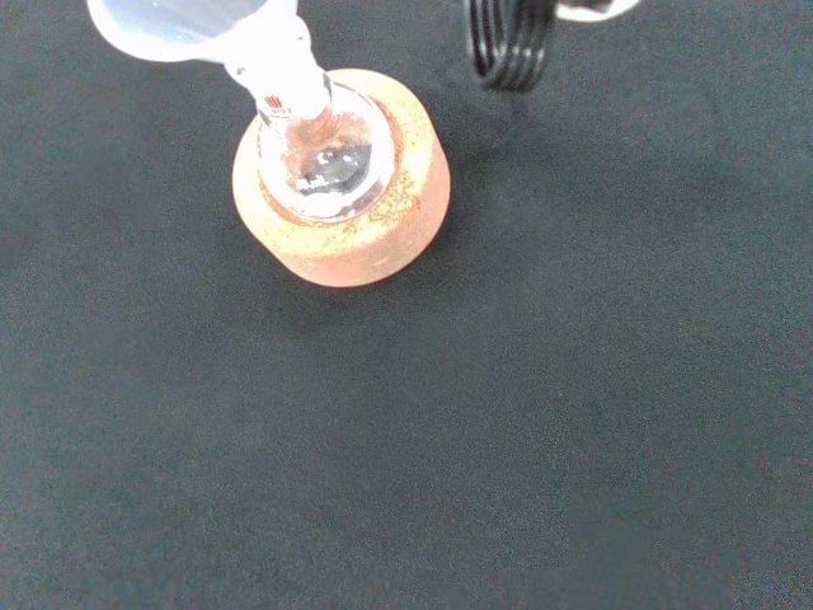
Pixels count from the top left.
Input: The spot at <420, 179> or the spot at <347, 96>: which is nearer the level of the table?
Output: spot at <420, 179>
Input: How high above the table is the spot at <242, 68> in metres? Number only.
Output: 0.097
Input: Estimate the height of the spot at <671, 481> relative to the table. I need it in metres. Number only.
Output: 0.000
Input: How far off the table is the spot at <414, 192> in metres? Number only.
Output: 0.029
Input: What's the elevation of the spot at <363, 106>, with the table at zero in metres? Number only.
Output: 0.045
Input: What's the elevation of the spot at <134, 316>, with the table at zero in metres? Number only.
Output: 0.000
